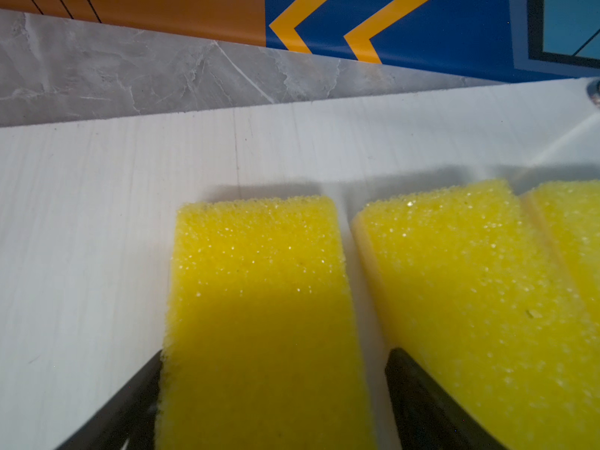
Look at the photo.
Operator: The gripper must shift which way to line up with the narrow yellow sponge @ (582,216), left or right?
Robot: Right.
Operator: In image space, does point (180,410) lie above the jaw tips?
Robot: No.
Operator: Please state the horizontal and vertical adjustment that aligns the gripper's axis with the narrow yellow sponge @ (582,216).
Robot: Move the gripper 0.127 meters to the right and 0.040 meters up.
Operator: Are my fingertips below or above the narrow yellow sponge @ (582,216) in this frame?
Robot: The fingertips appear below the narrow yellow sponge @ (582,216) in the frame.
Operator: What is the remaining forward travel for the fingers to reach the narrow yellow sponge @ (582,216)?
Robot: Around 0.032 meters to go.
